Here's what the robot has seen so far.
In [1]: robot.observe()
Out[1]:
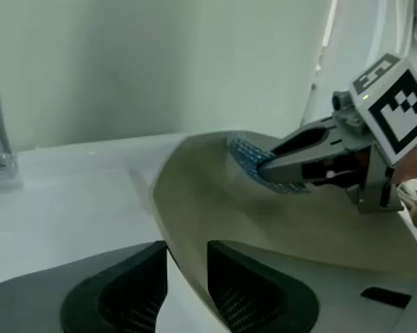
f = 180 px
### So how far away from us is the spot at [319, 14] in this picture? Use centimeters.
50.7 centimeters.

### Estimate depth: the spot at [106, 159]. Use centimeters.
23.9 centimeters.

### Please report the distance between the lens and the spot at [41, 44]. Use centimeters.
18.5 centimeters.

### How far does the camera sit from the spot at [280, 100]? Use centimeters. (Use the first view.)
58.8 centimeters.

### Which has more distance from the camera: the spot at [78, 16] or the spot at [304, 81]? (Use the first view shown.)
The spot at [304, 81].

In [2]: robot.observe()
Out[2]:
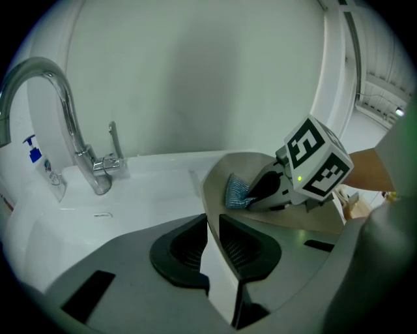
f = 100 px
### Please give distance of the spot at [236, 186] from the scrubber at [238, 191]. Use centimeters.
1.1 centimeters.

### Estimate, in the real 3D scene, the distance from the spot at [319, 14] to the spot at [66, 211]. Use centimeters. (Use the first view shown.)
93.1 centimeters.

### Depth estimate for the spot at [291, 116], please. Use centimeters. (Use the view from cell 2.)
45.6 centimeters.

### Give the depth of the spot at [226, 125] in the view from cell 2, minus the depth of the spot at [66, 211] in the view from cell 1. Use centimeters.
20.1 centimeters.

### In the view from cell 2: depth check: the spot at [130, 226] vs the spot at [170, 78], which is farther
The spot at [170, 78].

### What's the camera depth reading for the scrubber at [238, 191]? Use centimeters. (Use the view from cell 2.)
20.9 centimeters.

